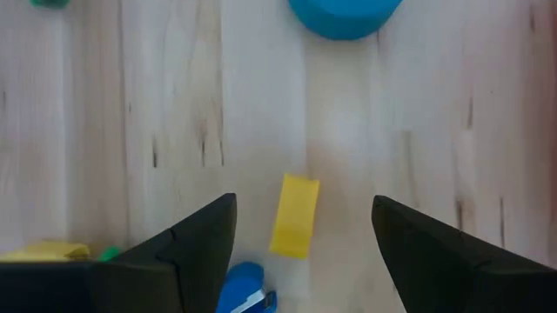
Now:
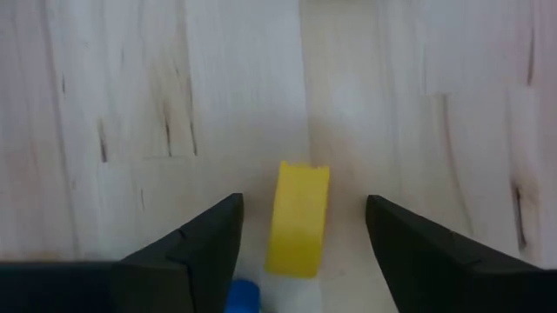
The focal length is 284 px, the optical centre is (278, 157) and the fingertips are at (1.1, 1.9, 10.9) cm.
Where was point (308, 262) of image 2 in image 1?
[301, 247]
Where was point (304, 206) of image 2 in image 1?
[299, 206]
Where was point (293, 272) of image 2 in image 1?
[290, 254]
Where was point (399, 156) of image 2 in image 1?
[373, 173]
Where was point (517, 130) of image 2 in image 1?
[460, 161]
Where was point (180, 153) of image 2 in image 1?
[211, 163]
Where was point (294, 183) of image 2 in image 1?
[293, 189]
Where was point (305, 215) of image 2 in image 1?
[300, 214]
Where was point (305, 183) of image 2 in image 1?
[301, 191]
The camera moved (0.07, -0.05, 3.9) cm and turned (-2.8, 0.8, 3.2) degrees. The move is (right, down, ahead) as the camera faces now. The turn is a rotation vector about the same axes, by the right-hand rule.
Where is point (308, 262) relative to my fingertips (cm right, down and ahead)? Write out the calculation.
Match in image 1: (301, 247)
Lens distortion: small
With the camera's turn undone = (301, 247) rotated by (2.8, -0.8, -3.2) degrees = (301, 231)
Shift in y = 231 - 262 = -31 px
Pixels from centre = 231 - 157 = 74 px
Depth = (focal length * move down - pixels from centre * move ahead) / shift = (284 * (-0.05) - 74 * 3.9) / (-31) = (-14.2 - 288.6) / (-31) = -302.8 / (-31) = 9.8 cm
Right of the camera = (x - centre x) * depth / focal length = (308 - 278) * 9.8 / 284 = 1.0 cm
Down from the camera = (y - centre y) * depth / focal length = (262 - 157) * 9.8 / 284 = 3.6 cm
Offset = (right, down, depth) - fingertips = (1.0, 3.6, 9.8) - (1.1, 1.9, 10.9) = (-0.1, 1.7, -1.1) cm
Would the fingertips close on that exact spot? maybe
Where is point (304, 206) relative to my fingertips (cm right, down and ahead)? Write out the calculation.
Match in image 1: (299, 206)
Lens distortion: small
With the camera's turn undone = (299, 206) rotated by (2.8, -0.8, -3.2) degrees = (297, 191)
Shift in y = 191 - 206 = -15 px
Pixels from centre = 191 - 157 = 34 px
Depth = (focal length * move down - pixels from centre * move ahead) / shift = (284 * (-0.05) - 34 * 3.9) / (-15) = (-14.2 - 132.6) / (-15) = -146.8 / (-15) = 9.8 cm
Right of the camera = (x - centre x) * depth / focal length = (304 - 278) * 9.8 / 284 = 0.9 cm
Down from the camera = (y - centre y) * depth / focal length = (206 - 157) * 9.8 / 284 = 1.7 cm
Offset = (right, down, depth) - fingertips = (0.9, 1.7, 9.8) - (1.1, 1.9, 10.9) = (-0.2, -0.2, -1.1) cm
Would the fingertips close on that exact spot? yes
